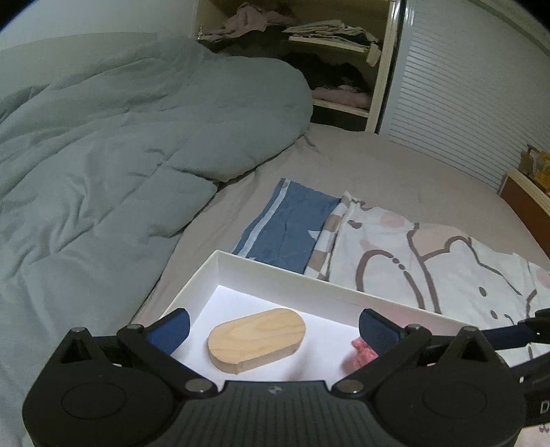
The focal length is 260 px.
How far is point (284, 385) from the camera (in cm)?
6.1
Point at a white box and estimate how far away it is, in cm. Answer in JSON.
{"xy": [309, 285], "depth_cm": 25.1}
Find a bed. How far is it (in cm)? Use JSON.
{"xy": [395, 164], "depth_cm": 69.6}
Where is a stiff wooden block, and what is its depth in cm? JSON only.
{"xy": [256, 339], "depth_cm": 21.4}
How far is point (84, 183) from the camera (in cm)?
22.0
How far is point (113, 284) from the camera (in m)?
0.226
